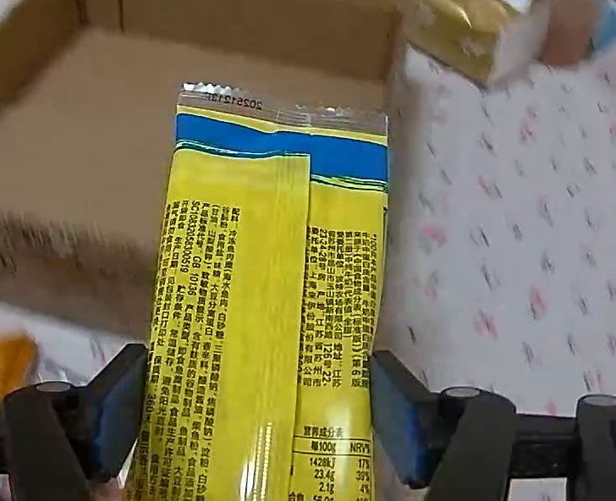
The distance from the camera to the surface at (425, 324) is 33.1 cm.
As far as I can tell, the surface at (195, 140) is 15.1 cm from the camera.
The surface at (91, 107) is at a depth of 38.7 cm.
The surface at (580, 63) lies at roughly 50.4 cm from the camera.
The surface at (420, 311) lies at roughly 33.6 cm from the camera.
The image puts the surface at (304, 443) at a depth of 13.0 cm.
